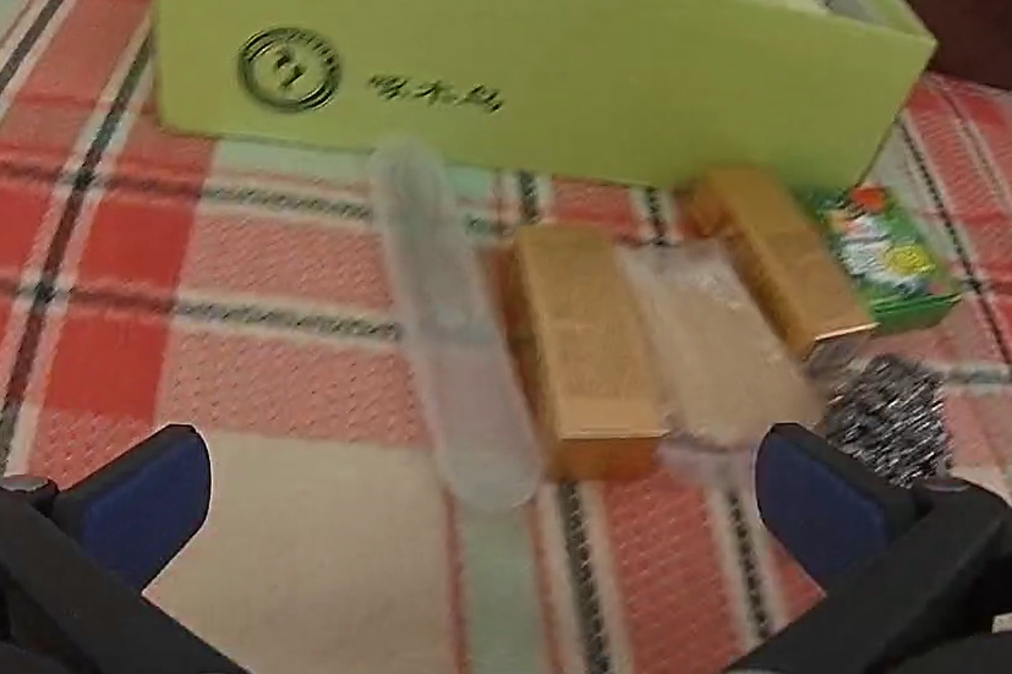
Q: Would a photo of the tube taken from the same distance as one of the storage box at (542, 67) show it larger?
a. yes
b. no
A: b
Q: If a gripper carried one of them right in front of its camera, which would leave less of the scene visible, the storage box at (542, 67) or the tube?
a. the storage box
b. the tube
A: a
